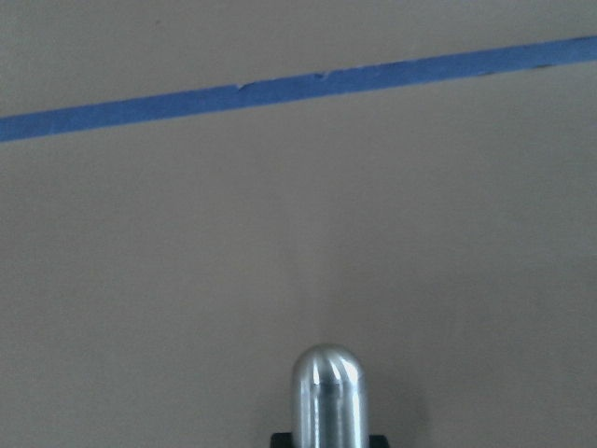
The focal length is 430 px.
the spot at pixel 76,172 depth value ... 17.1 centimeters.
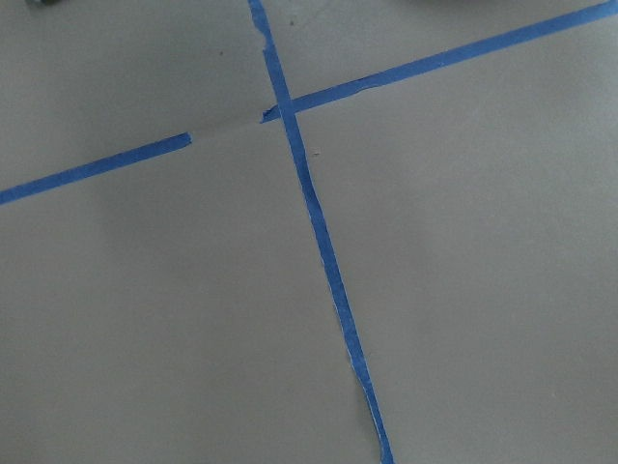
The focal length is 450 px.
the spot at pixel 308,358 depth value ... 31.5 centimeters.
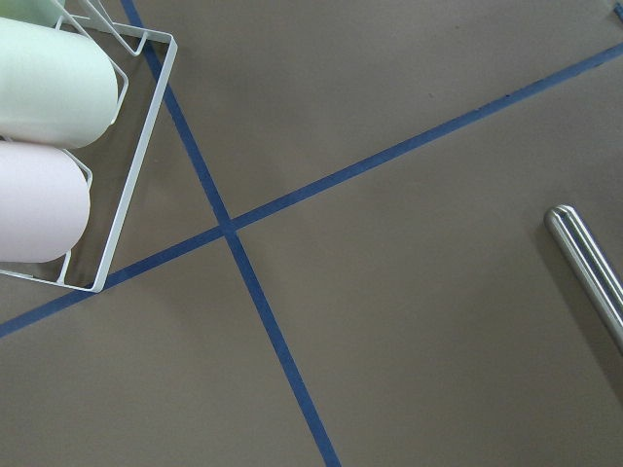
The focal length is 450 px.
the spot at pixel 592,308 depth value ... 35.3 centimeters.
